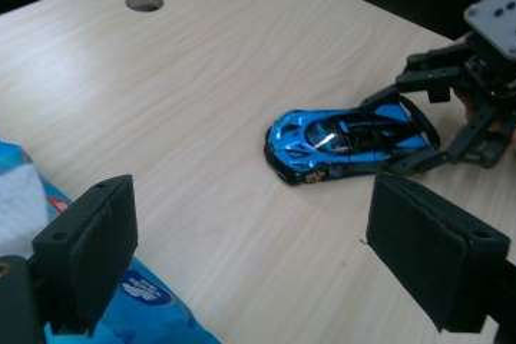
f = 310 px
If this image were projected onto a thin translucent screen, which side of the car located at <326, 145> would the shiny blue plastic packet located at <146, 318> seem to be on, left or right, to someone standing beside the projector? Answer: left
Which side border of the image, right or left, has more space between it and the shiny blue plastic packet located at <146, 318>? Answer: right
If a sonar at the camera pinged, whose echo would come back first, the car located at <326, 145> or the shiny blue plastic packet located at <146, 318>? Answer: the shiny blue plastic packet
